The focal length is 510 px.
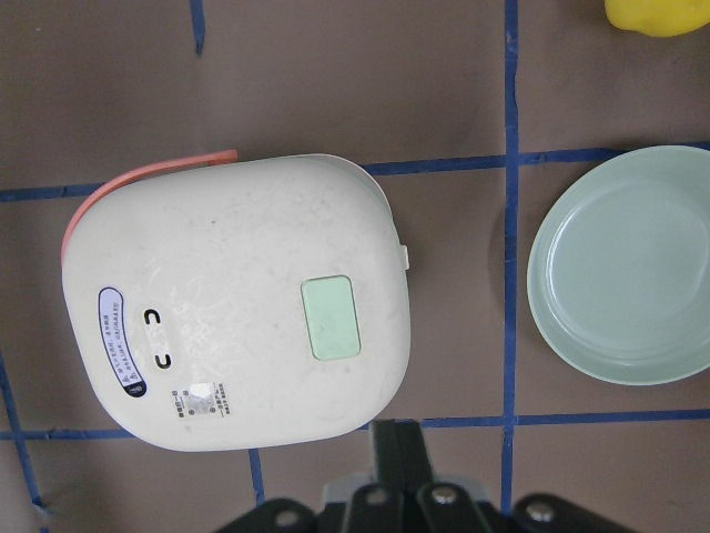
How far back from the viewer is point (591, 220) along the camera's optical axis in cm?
41.8

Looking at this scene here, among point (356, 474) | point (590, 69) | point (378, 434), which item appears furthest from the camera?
point (356, 474)

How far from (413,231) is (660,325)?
0.229 meters

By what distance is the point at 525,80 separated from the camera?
0.404 meters

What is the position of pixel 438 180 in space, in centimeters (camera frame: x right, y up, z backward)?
(6.4, 6.9, -42.9)

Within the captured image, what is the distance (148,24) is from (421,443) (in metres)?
0.405

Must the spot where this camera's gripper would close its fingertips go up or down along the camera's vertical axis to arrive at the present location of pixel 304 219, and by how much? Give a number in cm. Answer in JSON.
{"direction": "up", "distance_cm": 8.2}

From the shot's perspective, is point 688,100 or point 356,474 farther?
point 356,474

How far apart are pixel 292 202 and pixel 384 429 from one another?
0.136 metres

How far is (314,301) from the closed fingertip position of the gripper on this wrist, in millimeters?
117

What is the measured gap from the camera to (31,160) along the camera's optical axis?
443 mm

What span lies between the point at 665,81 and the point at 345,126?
0.830 feet

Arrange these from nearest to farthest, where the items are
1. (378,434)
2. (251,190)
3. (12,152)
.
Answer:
(378,434), (251,190), (12,152)

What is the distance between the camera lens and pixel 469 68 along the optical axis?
1.326 feet

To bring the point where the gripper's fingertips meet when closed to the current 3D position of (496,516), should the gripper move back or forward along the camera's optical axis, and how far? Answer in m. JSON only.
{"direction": "back", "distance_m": 0.046}

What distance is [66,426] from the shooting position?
51.3 cm

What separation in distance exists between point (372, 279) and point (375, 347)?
0.123 ft

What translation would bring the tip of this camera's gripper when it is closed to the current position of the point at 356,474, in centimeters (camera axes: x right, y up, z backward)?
(-1.6, -14.9, -34.8)

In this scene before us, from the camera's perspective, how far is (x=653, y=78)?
0.398 metres

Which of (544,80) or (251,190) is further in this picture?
(544,80)

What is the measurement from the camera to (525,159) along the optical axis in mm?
420

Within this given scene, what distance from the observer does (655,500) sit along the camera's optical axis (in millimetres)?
497

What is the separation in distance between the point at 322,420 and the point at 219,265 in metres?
0.103

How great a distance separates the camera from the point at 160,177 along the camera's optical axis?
279mm

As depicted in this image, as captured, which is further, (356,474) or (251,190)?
(356,474)

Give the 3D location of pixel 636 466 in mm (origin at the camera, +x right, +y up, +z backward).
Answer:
(263, -195, -489)

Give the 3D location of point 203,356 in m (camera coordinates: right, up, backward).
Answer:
(-0.084, -0.050, -0.274)
